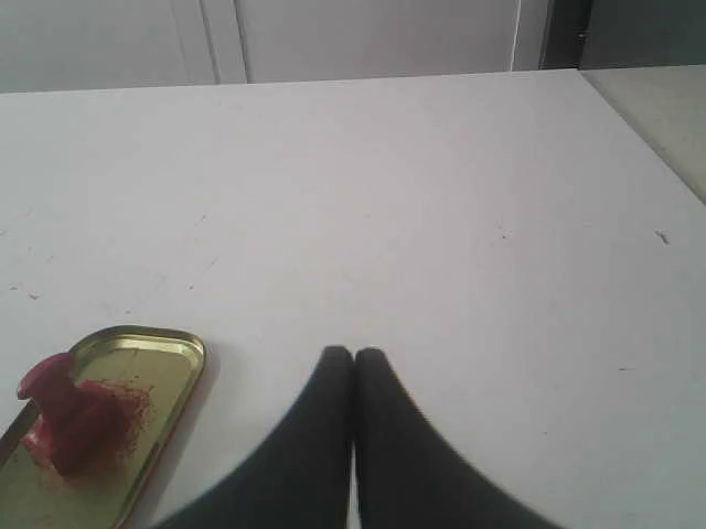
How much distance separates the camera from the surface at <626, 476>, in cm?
About 26.2 centimeters
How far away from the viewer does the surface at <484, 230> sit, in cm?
About 42.2 centimeters
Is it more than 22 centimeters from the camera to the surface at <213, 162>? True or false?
True
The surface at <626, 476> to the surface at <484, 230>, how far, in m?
About 0.202 meters
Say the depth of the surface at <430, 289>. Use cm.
About 37.3 centimeters
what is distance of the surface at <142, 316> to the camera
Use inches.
About 14.5 inches
